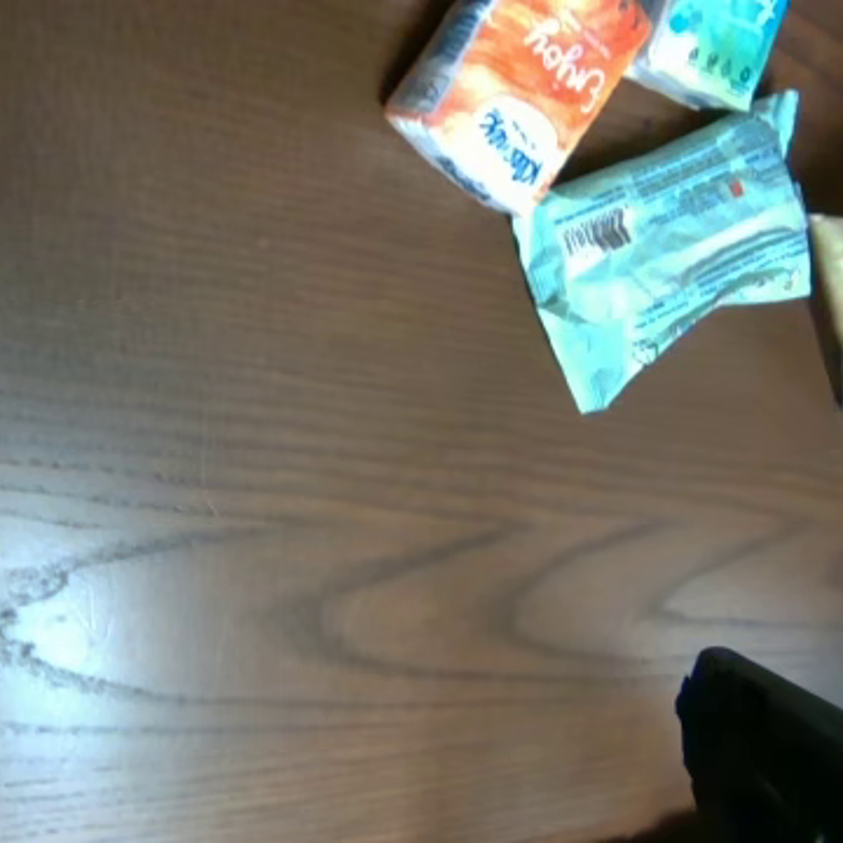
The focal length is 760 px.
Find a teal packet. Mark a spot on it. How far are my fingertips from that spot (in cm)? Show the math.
Where the fingertips would meet: pixel (302, 693), depth ~ 9.5 cm
Teal packet: pixel (666, 237), depth ~ 26.1 cm
Ahead = object depth - fingertip depth = 26.1 - 9.5 = 16.6 cm
Right of the fingertips ~ 12.3 cm
Down from the fingertips ~ -9.8 cm
Straight-line distance = sqrt(ahead**2 + right**2 + down**2) = sqrt(16.6**2 + 12.3**2 + (-9.8)**2) = 22.9 cm
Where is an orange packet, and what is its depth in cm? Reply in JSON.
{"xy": [499, 97], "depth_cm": 21.9}
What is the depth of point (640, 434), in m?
0.331
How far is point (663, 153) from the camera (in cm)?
26.4
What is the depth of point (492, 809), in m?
0.378
